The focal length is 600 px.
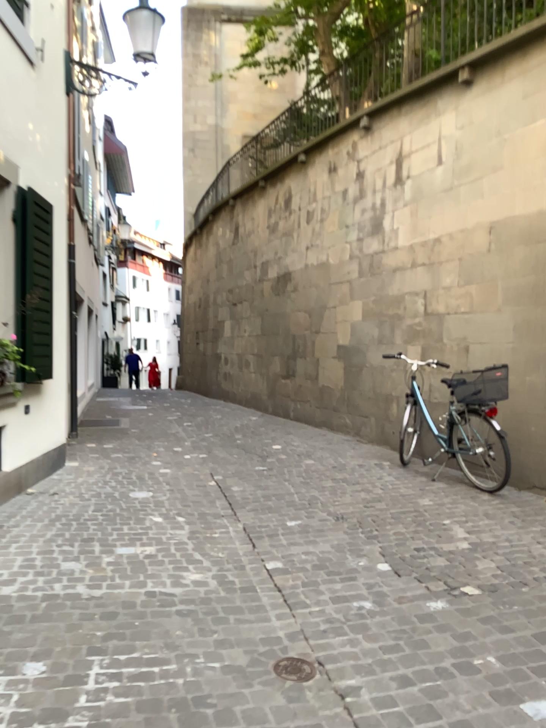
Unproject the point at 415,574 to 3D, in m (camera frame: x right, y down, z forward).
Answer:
(0.78, 1.20, 3.27)

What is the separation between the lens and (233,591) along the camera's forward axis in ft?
10.1

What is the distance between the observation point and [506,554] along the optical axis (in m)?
3.54

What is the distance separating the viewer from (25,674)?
2.21 meters

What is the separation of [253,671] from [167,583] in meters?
0.91

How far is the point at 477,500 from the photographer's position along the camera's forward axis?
4.62m

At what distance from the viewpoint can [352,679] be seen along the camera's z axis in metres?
2.30

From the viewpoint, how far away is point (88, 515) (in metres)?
4.14

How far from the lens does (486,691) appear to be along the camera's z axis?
221 centimetres

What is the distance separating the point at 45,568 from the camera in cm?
319

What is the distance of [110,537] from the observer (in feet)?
12.2

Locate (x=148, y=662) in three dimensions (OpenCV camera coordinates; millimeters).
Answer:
(-484, 1197, 2334)

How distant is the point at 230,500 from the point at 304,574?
1530 millimetres

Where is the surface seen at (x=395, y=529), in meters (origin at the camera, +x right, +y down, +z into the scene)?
(0.83, 1.17, 4.03)
